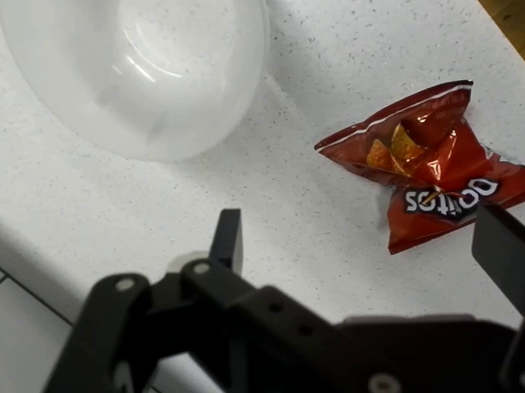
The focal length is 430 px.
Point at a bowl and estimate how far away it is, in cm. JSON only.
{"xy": [137, 39], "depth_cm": 39.4}
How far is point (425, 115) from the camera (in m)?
0.33
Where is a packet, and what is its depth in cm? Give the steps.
Pixel: (413, 149)
Edges: (405, 97), (460, 227)
Span in the image = sqrt((460 - 405)^2 + (227 - 97)^2) = 141 px
True span ≈ 11.1 cm
Distance = focal length * true span / span in the image = 430 * 11.1 / 141 = 33.9 cm
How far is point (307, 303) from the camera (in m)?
0.51
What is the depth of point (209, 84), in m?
0.40
